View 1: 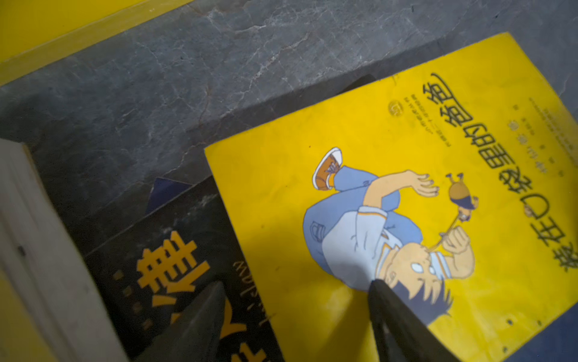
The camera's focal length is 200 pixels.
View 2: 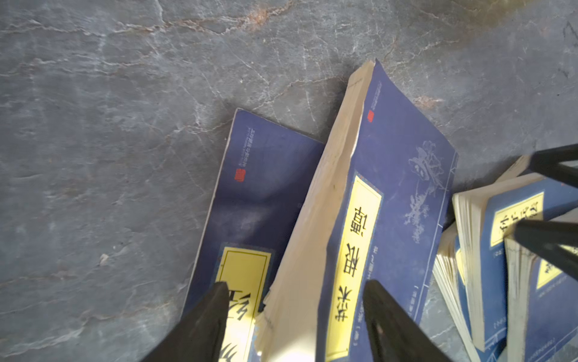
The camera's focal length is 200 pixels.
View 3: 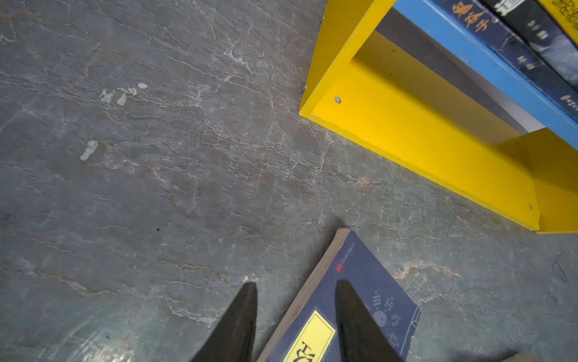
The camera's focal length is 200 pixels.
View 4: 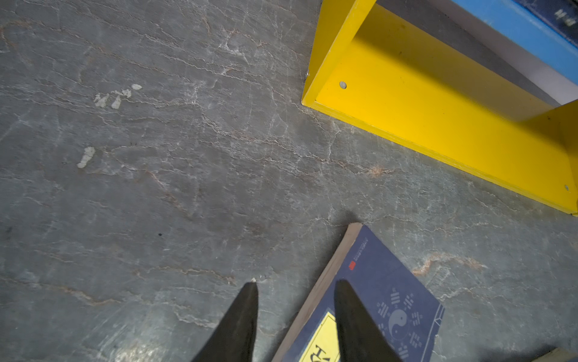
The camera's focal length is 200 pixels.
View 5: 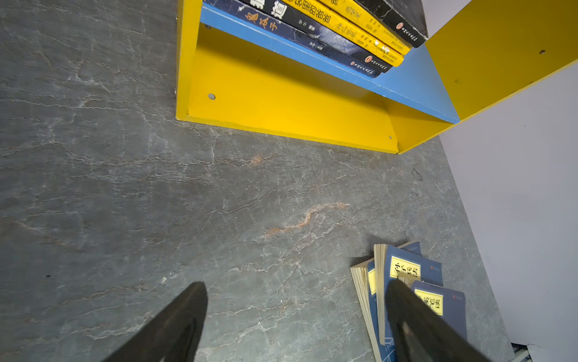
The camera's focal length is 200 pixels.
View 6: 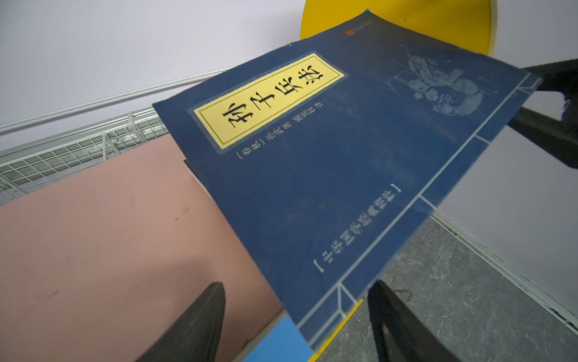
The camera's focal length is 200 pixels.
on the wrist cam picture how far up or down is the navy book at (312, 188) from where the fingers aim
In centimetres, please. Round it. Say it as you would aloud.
Four centimetres up.

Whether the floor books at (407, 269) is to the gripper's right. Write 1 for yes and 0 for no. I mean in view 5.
1

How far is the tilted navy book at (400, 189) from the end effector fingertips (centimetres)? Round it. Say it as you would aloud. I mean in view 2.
Eleven centimetres.

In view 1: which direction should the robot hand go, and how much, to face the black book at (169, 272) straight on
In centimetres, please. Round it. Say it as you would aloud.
Six centimetres to the left; one centimetre up.

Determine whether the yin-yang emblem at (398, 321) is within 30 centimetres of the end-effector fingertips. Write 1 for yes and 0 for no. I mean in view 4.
1

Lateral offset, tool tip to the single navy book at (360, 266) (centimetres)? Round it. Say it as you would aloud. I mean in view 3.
Seven centimetres to the right.

